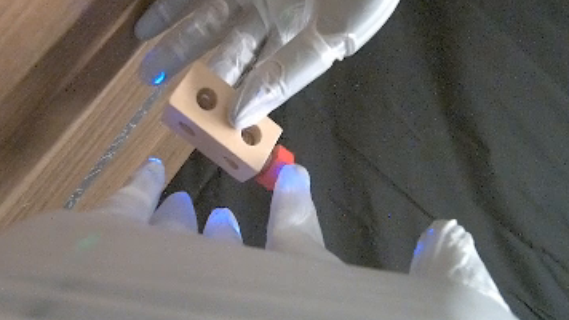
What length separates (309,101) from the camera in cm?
67.7

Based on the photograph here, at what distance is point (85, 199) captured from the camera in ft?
1.146

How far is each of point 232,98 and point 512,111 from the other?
2.398 ft

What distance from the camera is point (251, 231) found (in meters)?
0.603

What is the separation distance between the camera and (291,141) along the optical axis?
0.653 meters

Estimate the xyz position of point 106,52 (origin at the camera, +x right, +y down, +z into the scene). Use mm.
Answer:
(-129, -71, 251)

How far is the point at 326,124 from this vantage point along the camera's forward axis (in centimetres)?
67.6

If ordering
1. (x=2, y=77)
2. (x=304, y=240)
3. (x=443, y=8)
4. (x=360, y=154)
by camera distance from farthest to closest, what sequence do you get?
1. (x=443, y=8)
2. (x=360, y=154)
3. (x=2, y=77)
4. (x=304, y=240)

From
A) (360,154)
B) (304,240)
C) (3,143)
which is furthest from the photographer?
(360,154)

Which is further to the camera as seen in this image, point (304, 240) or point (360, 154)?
point (360, 154)

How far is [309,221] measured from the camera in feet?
0.435

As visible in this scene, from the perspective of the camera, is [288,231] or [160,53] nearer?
[288,231]

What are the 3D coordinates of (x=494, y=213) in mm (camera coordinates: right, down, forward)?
(395, 95, 698)

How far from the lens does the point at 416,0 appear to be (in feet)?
2.503

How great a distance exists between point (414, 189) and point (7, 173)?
626mm

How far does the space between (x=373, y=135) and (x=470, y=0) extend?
13.85 inches

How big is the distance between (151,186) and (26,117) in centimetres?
14.4

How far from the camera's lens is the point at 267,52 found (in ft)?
0.743

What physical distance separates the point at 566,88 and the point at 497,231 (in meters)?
0.322

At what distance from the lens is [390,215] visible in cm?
66.2

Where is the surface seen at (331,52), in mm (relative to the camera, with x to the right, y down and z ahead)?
(24, -52, 193)

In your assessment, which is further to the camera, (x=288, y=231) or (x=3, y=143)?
(x=3, y=143)

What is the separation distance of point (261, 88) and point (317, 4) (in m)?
0.054
